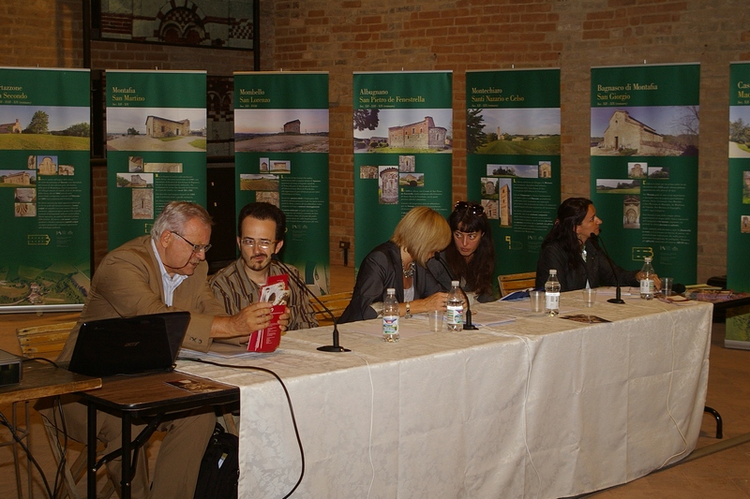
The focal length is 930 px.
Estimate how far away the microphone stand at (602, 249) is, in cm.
468.0
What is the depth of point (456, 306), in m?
3.860
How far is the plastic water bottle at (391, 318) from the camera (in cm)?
362.5
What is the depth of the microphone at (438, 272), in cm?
394.3
